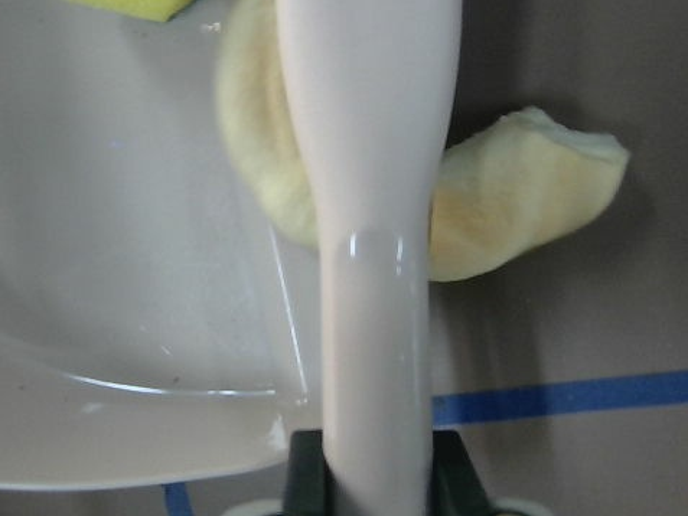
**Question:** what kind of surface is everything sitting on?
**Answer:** A plain grey-brown surface with blue tape on it.

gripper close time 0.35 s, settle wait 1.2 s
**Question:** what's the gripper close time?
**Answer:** 0.35 s

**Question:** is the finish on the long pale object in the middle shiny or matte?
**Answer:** It's smooth and shiny, with bright light reflections on it.

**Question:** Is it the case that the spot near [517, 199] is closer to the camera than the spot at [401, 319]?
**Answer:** No

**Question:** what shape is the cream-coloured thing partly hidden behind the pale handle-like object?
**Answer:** It's curved, like a crescent or a bent arc.

